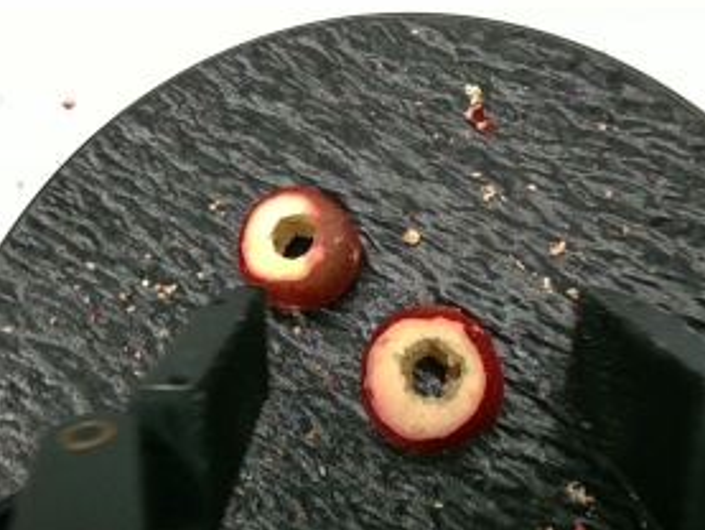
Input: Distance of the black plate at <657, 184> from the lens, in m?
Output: 0.124 metres
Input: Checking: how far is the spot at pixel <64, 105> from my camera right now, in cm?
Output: 19.3 centimetres
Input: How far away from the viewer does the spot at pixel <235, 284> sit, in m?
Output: 0.147 metres
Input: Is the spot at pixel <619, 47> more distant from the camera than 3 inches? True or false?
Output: True
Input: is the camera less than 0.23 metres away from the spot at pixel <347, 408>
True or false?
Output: True
